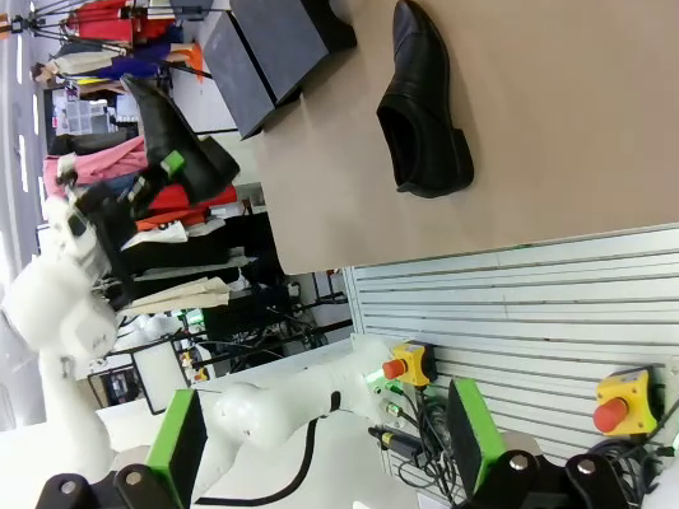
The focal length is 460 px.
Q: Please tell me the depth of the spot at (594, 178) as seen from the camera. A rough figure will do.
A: Maybe 0.42 meters.
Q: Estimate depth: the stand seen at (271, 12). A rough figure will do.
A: 0.74 meters from the camera.
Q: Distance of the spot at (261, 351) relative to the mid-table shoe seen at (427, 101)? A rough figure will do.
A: Estimated: 3.14 meters.
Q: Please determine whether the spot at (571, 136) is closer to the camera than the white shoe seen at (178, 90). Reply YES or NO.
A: There isn't a white shoe in this view.
